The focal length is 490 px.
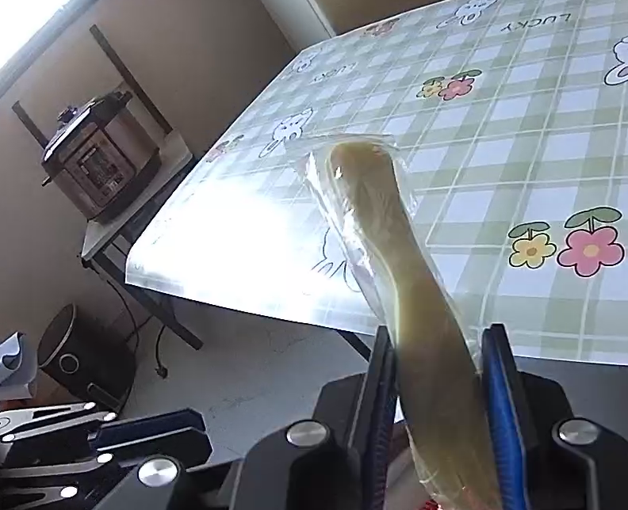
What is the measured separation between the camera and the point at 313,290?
15.90 inches

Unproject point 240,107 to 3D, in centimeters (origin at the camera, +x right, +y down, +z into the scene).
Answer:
(-25.6, -47.4, 154.9)

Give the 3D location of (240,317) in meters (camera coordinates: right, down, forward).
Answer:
(-0.210, 0.175, 1.359)

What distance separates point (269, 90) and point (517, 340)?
739 millimetres

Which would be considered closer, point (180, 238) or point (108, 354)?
point (180, 238)

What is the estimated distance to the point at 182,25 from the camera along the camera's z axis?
1.370 meters

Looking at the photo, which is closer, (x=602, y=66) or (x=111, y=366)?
(x=602, y=66)

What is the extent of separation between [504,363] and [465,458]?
2.9 cm

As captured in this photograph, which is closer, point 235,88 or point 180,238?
point 180,238

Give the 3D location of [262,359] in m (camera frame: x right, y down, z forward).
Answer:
(-0.132, 0.255, 1.182)

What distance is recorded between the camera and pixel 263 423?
1043 mm

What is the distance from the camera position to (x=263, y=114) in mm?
800

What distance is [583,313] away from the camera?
0.239 metres

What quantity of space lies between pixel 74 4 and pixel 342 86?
1.154m

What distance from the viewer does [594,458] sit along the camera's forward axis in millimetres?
65

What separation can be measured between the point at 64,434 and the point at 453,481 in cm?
21.1

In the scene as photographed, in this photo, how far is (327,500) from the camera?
0.235 feet

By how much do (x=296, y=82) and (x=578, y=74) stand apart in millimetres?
540

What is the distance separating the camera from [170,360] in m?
1.439

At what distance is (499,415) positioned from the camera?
8.7 cm

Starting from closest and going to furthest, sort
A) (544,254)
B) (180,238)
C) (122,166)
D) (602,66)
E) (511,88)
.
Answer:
(544,254) → (602,66) → (511,88) → (180,238) → (122,166)

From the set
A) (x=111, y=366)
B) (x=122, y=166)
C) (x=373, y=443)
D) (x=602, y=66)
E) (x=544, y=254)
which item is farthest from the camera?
(x=111, y=366)

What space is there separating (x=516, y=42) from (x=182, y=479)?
1.795 ft
